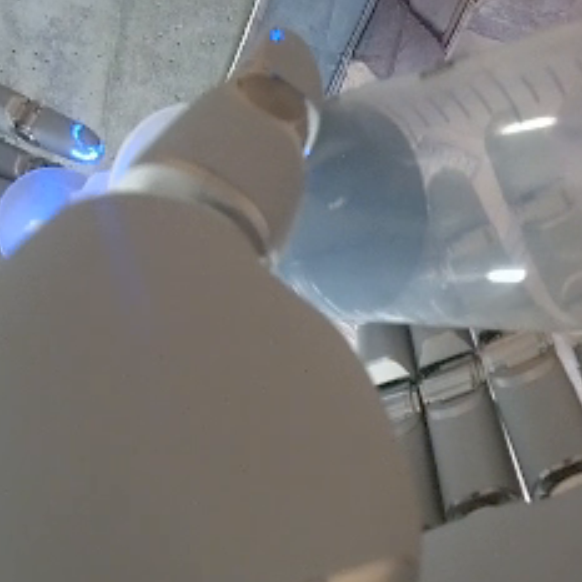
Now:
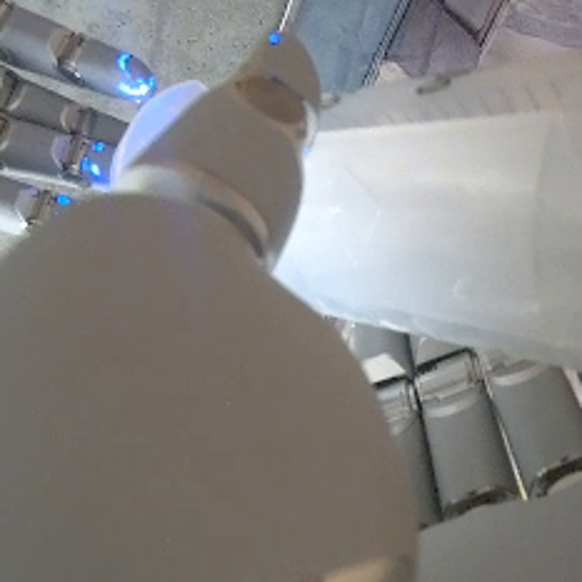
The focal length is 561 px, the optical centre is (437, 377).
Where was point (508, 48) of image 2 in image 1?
[472, 50]
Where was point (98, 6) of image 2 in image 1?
[59, 0]
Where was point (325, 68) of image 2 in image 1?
hidden
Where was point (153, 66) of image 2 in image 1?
[118, 61]
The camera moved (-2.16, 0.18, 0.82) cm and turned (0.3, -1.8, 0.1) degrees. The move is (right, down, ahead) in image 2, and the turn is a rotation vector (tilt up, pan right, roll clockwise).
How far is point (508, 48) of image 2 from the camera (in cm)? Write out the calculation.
Match in image 1: (472, 50)
Lens distortion: small, but non-square pixels can throw off triangulation
Depth by eye ~ 64.3 cm
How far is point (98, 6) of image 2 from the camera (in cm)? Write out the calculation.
Match in image 1: (59, 0)
Lens distortion: small, but non-square pixels can throw off triangulation
Depth by eye ~ 69.2 cm
